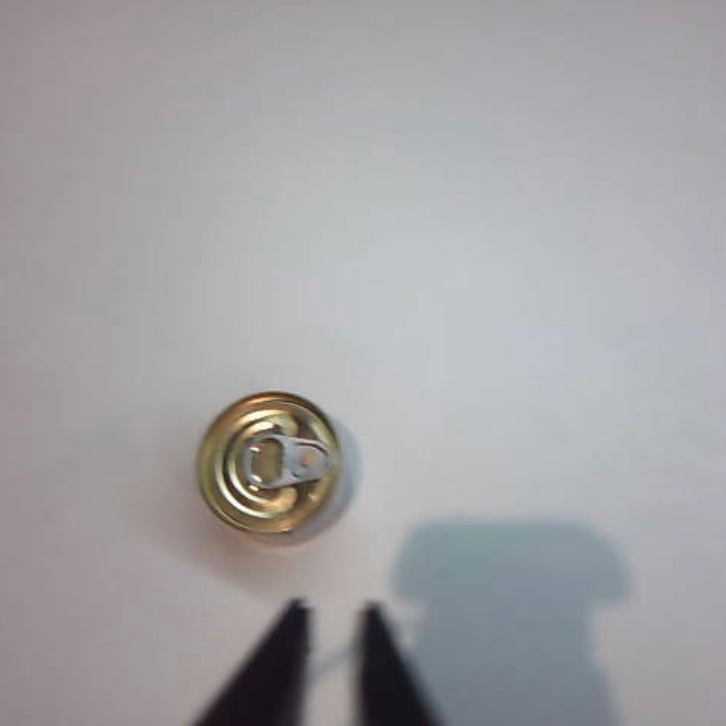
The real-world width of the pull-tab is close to 19 mm.
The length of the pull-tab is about 33 mm.
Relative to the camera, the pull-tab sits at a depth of 266 mm.
